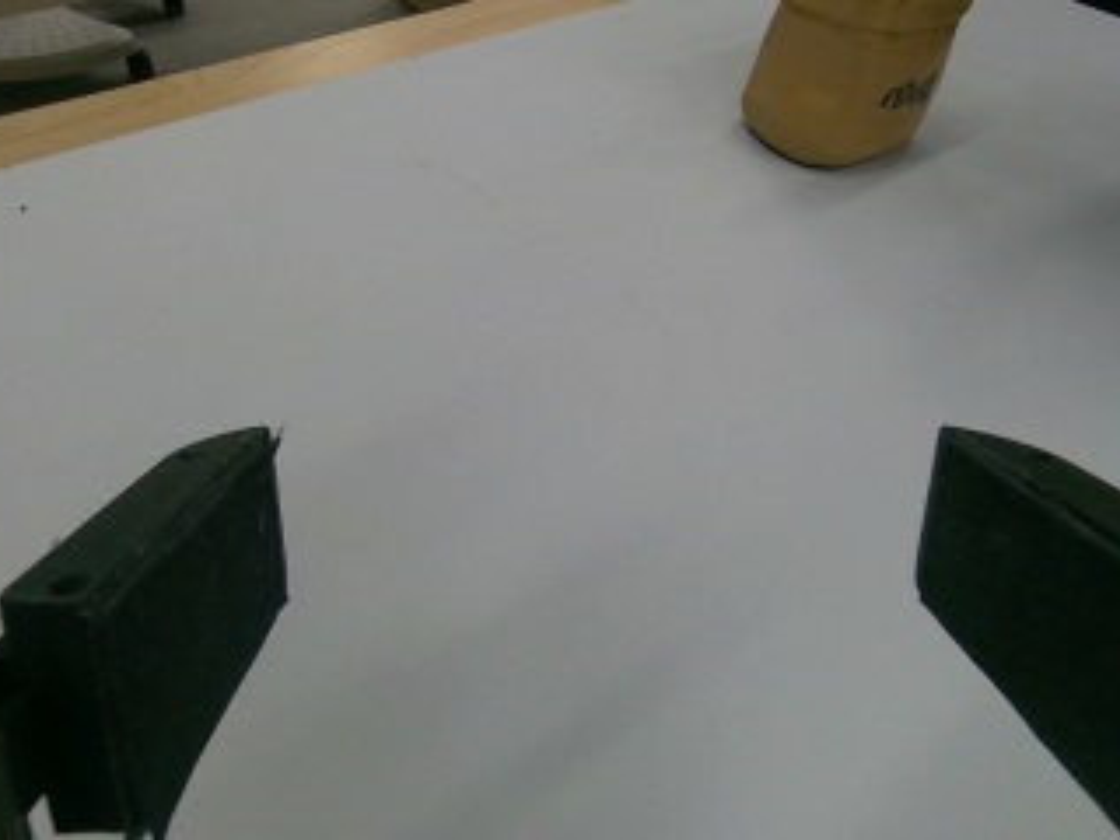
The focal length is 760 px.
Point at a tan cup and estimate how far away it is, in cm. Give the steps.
Position in the image: (848, 68)
Endpoints: (747, 84), (936, 84)
Size in the image = 936 - 747 = 189 px
Real size ≈ 7.7 cm
Distance from the camera = focal length × real size / size in the image = 760 × 7.7 / 189 = 31.0 cm
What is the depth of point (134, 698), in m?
0.065
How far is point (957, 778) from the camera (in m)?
0.169
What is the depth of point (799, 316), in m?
0.272
